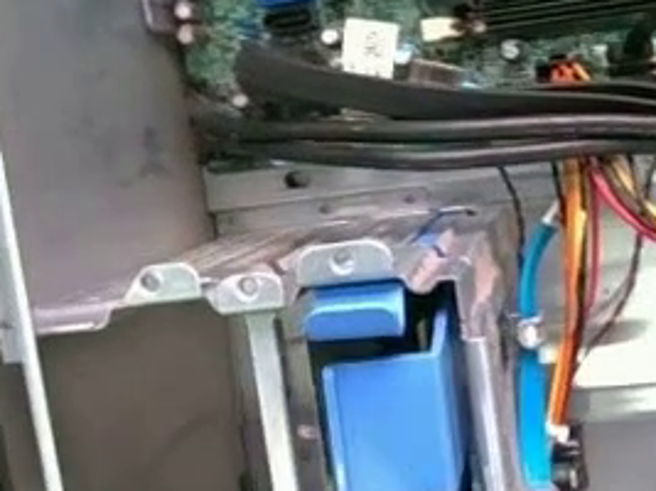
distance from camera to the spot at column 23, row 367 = 17.8 cm
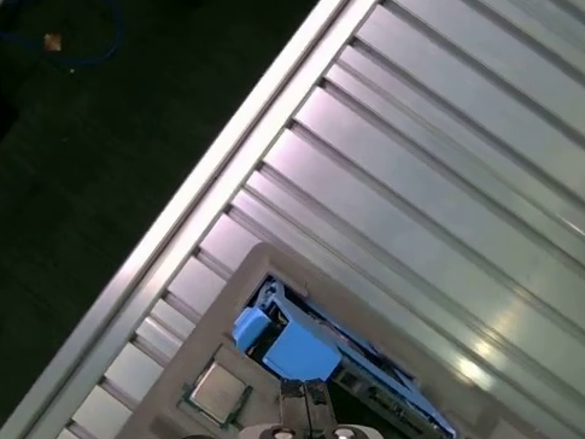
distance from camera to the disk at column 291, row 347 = 20.0 cm
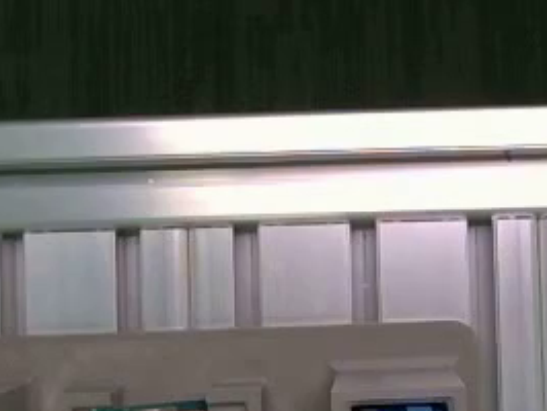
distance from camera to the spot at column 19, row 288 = 28.6 cm
